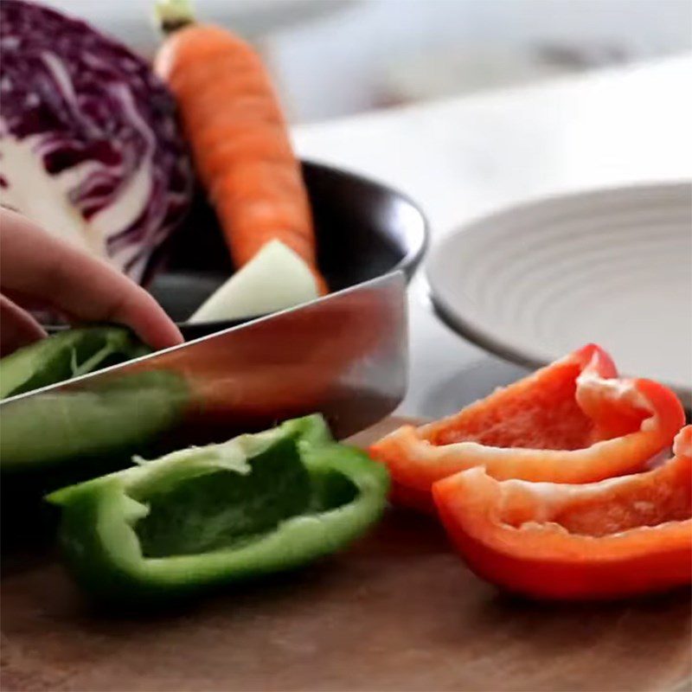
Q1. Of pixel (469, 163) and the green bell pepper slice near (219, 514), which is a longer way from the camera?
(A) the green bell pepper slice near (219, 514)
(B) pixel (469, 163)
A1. B

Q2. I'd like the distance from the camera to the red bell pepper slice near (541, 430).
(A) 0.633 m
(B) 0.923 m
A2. A

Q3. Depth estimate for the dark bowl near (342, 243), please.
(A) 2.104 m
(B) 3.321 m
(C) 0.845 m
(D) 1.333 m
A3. C

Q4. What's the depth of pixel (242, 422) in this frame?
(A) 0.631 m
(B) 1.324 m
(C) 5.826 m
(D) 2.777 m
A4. A

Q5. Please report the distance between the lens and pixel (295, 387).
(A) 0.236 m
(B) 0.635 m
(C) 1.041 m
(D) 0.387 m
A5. B

